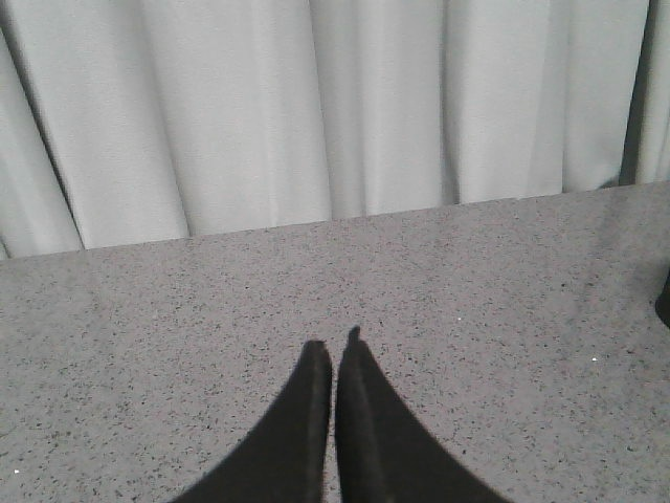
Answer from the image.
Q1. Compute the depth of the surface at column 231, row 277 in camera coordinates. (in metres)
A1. 0.483 metres

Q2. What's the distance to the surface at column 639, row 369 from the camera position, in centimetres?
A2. 36.7 centimetres

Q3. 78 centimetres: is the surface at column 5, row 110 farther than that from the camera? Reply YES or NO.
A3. NO

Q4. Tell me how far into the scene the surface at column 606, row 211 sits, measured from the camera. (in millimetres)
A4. 577 millimetres

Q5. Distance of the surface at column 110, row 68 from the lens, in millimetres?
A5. 459 millimetres

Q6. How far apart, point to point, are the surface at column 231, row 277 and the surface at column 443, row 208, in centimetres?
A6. 25.6 centimetres

